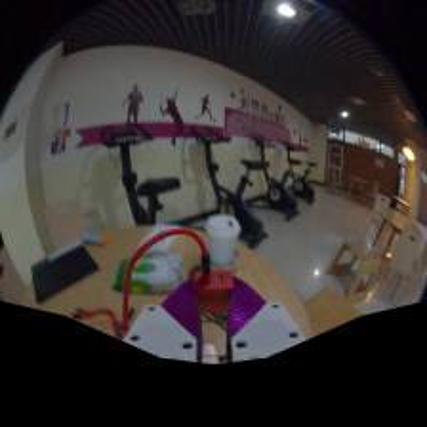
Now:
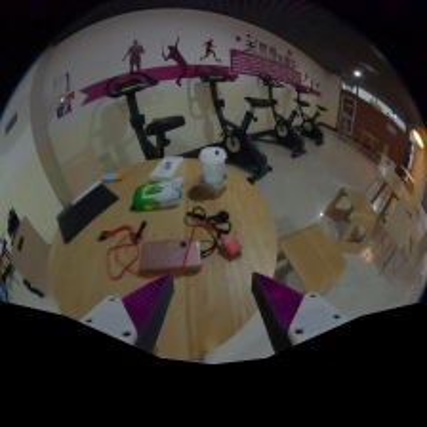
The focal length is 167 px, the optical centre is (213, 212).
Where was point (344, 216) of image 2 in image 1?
[346, 270]
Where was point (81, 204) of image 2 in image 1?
[57, 263]
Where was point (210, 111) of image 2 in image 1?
[203, 176]
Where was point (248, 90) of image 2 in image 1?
[241, 153]
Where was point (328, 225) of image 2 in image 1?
[332, 283]
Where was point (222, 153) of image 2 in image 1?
[235, 224]
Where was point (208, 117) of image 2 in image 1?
[201, 182]
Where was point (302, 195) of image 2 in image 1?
[301, 259]
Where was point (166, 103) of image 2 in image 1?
[160, 164]
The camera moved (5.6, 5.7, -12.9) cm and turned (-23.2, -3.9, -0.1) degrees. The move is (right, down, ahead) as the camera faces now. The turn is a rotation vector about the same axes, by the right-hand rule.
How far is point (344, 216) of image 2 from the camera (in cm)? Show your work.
Same point in image 1: (346, 270)
Lens distortion: too large to triangulate
Depth by eye ≈ 151.3 cm
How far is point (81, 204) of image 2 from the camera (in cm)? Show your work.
Same point in image 1: (57, 263)
Lens distortion: too large to triangulate
Depth by eye ≈ 57.8 cm
